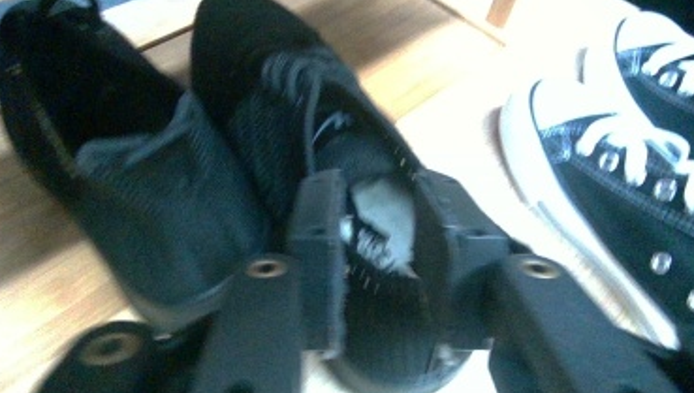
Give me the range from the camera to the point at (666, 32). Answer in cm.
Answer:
31.2 cm
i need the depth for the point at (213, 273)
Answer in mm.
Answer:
172 mm
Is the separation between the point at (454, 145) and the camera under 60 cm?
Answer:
yes
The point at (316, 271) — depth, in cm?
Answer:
7.8 cm
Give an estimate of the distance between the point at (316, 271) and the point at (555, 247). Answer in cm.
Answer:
23.1 cm
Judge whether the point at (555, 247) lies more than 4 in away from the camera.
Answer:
yes
